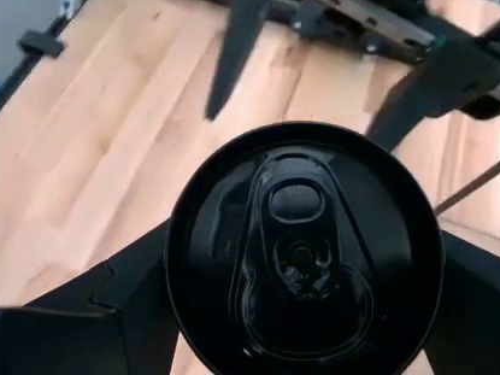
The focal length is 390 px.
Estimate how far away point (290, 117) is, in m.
0.510
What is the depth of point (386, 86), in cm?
54.3
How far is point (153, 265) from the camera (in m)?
0.075
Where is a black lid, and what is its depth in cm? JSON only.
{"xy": [304, 244], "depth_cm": 8.1}
